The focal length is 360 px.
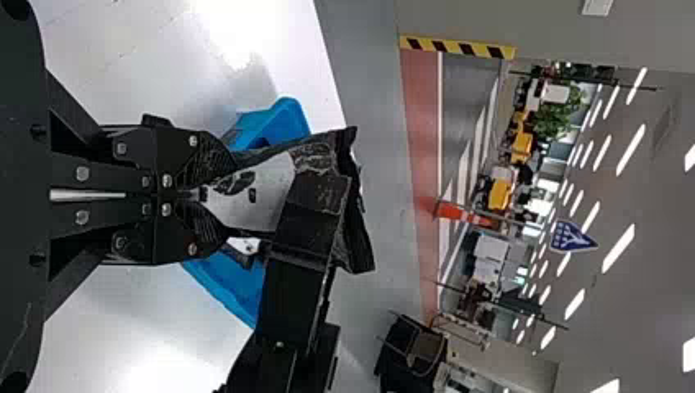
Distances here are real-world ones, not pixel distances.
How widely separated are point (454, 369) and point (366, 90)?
6718 millimetres

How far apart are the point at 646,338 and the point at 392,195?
10.315 ft

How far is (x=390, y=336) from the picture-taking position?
4.496 meters

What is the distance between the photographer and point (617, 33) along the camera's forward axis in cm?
189.4

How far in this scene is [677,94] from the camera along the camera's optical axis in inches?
196.16

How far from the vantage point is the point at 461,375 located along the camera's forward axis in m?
7.249

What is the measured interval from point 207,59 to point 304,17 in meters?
0.190

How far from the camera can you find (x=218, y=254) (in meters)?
0.487

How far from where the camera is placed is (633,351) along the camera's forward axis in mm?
3906

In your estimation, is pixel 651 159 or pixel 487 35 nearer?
pixel 487 35

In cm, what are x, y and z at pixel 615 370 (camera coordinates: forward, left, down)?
(413.5, -314.9, 207.4)

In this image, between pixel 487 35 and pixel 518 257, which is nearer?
pixel 487 35

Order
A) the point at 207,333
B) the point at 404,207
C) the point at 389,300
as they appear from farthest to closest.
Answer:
1. the point at 389,300
2. the point at 404,207
3. the point at 207,333

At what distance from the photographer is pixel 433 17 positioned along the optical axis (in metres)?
2.313

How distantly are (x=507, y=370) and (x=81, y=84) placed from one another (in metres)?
7.651

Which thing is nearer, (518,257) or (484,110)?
(484,110)

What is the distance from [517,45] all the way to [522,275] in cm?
799.2

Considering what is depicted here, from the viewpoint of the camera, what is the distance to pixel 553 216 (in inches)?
352.01

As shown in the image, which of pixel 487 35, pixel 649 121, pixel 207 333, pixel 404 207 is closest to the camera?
pixel 207 333

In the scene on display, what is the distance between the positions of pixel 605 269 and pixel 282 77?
651.9cm

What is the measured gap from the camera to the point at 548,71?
25.912ft

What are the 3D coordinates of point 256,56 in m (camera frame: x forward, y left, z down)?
(0.469, 0.121, -0.184)

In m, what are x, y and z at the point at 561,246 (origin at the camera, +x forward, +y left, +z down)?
(4.370, -2.648, 0.638)
